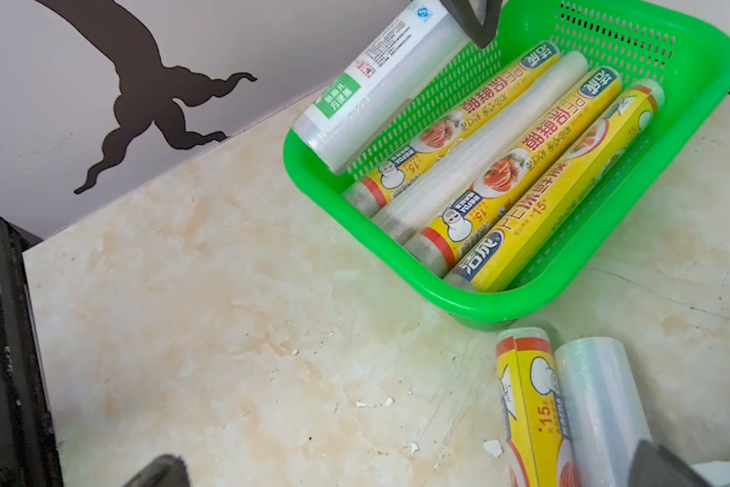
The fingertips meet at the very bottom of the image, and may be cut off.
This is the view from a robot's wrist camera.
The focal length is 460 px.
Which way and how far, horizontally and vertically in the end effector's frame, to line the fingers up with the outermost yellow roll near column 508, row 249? Right by 7.7 centimetres / down by 9.7 centimetres
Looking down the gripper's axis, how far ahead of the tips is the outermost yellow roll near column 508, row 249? About 25.2 centimetres
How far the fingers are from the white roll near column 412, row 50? About 27.2 centimetres
